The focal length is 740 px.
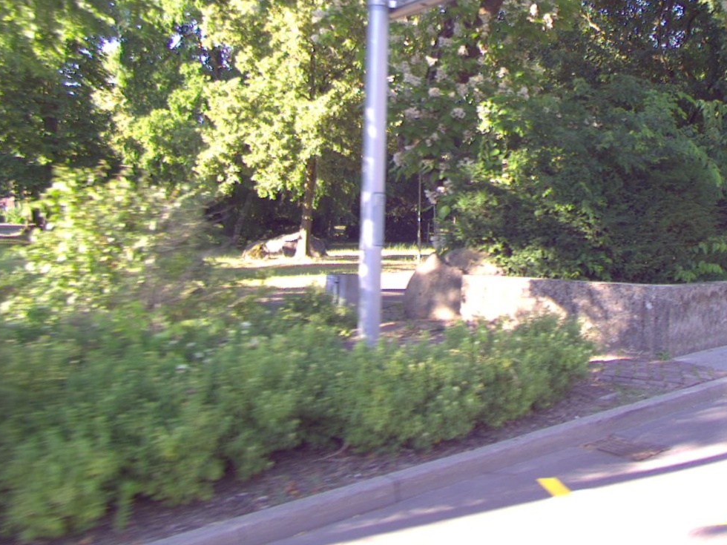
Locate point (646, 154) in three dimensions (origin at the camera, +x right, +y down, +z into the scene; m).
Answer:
(3.80, -1.52, 9.52)

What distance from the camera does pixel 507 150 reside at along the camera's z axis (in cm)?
1134

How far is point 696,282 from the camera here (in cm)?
844

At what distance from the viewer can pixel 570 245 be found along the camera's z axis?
384 inches

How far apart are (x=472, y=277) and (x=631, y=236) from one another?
2453 millimetres

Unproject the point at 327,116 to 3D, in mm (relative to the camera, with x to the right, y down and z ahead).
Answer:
(-1042, -4438, 21697)

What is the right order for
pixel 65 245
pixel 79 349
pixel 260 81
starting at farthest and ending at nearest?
pixel 260 81 → pixel 65 245 → pixel 79 349

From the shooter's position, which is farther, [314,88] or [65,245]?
[314,88]

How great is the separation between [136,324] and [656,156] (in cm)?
727

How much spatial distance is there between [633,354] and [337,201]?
28.0 m

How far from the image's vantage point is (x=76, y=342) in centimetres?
466

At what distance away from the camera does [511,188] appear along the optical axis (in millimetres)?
10350

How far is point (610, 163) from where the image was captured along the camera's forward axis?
964 cm

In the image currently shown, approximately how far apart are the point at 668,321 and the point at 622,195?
7.09 ft

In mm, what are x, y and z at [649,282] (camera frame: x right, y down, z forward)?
(3293, 112, 8236)

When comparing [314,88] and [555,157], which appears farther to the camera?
[314,88]

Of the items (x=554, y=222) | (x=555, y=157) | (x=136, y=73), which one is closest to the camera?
(x=554, y=222)

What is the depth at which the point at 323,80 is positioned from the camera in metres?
25.0

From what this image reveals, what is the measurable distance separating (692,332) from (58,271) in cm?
677

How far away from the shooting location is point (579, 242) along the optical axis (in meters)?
9.76

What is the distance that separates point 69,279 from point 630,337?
5913 millimetres

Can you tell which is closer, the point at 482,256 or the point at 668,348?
the point at 668,348

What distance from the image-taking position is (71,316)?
5.81 metres
